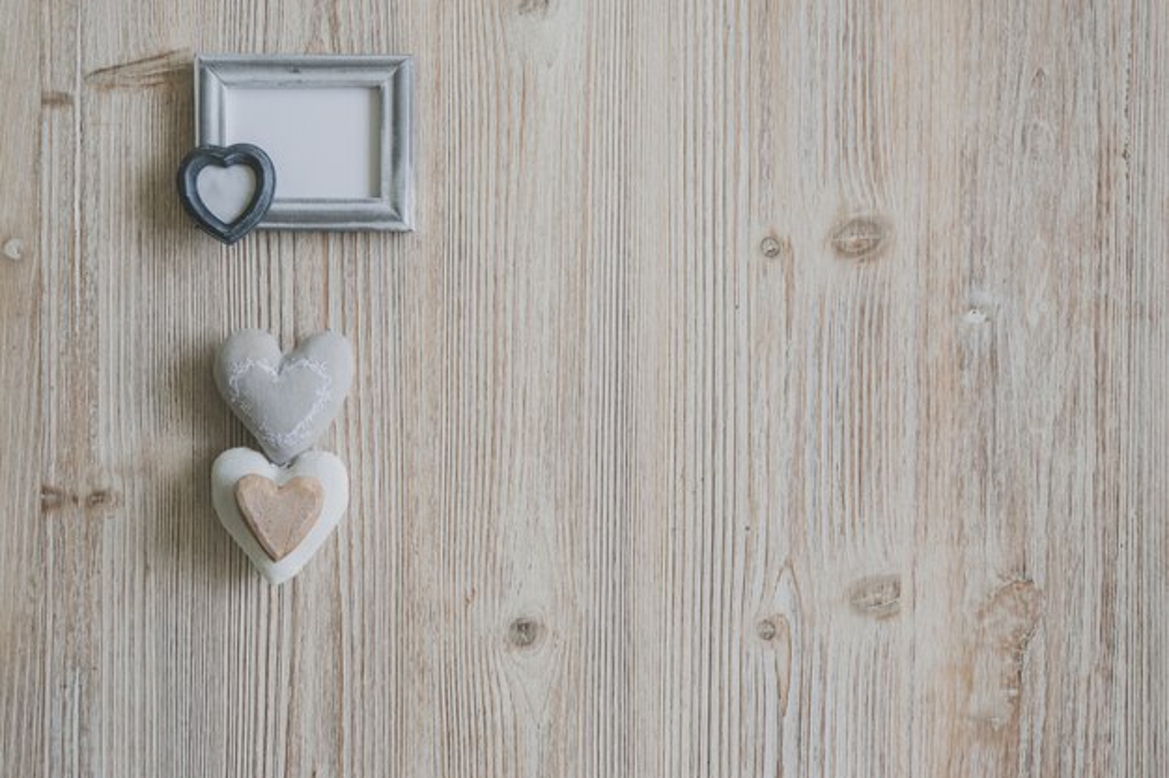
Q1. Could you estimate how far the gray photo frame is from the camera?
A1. 78.5 centimetres

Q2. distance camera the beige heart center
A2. 76.4 centimetres

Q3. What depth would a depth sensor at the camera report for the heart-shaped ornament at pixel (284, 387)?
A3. 77.1 centimetres

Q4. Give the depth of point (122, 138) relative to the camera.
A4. 79.2 centimetres

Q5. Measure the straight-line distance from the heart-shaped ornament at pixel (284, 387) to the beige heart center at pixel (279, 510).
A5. 5.7 centimetres

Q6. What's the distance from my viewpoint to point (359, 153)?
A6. 78.6 centimetres

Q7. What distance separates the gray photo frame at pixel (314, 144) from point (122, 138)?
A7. 9.3 centimetres

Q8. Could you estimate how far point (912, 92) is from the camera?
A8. 79.8 centimetres

